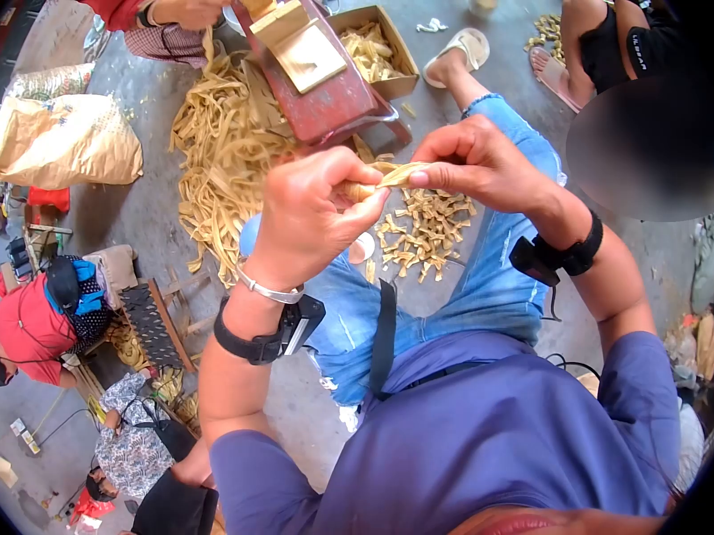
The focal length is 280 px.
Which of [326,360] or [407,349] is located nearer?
[407,349]

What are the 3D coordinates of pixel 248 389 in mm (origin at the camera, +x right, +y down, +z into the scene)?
(-107, 124, 239)

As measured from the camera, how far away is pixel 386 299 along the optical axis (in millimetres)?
457

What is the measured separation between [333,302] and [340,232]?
0.20 metres

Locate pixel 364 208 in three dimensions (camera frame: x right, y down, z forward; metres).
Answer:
(0.006, -0.043, 0.196)

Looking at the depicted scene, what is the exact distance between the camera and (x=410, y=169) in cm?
20.0

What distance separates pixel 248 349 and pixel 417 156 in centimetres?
21.2

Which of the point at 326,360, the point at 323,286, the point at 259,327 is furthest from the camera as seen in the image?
the point at 326,360

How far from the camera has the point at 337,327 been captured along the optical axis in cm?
38.3

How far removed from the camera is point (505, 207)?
184 mm

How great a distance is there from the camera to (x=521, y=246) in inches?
9.83

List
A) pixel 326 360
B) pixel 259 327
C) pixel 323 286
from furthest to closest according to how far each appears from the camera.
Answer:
pixel 326 360
pixel 323 286
pixel 259 327

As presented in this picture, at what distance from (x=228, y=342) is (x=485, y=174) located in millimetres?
245

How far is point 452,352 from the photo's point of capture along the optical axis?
350 mm

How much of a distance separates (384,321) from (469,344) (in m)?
0.14

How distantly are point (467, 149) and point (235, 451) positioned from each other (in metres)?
0.33

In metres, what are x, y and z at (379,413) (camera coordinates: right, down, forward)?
(0.024, 0.144, 0.243)

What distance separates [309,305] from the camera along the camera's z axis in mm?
263

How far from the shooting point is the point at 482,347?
34.9 cm

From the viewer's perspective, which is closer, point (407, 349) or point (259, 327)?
point (259, 327)

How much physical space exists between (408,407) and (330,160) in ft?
0.74

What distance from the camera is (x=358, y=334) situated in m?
0.40
